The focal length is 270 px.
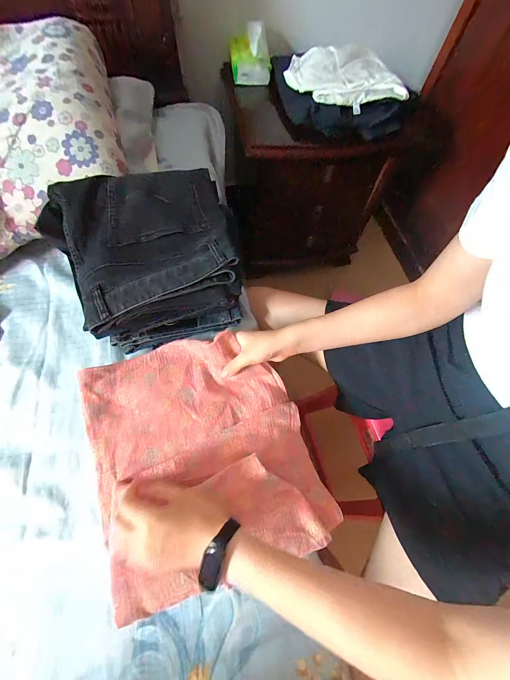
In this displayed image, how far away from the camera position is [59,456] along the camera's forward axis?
40.4cm

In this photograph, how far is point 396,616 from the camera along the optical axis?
0.752 feet

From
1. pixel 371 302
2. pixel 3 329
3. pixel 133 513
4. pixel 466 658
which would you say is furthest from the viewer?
pixel 3 329

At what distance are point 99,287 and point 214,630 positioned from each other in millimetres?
463

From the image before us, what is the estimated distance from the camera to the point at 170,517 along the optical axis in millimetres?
287

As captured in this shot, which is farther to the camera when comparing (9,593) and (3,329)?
(3,329)

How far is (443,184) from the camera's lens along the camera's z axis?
849mm

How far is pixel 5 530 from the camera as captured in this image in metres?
0.361

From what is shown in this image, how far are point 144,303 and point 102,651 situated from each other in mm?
420

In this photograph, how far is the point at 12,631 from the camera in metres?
0.324

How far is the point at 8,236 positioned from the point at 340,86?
0.823 metres

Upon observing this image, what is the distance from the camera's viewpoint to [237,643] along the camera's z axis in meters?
0.330

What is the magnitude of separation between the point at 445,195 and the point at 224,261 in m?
0.871

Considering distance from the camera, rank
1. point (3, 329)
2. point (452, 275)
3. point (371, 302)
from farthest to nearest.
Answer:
1. point (3, 329)
2. point (371, 302)
3. point (452, 275)

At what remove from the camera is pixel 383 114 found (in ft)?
2.264

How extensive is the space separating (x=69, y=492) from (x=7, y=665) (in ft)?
0.566

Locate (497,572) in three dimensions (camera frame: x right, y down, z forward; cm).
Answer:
(30.2, 28.8, 34.1)

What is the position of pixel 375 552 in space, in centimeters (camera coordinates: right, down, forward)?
(19.0, 33.6, 43.4)

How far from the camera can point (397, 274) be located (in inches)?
40.53

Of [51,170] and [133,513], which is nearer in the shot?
[133,513]

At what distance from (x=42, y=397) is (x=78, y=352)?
8.6 cm

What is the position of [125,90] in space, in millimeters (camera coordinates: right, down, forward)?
(-318, -614, 675)

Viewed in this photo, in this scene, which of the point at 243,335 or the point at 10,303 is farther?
the point at 10,303
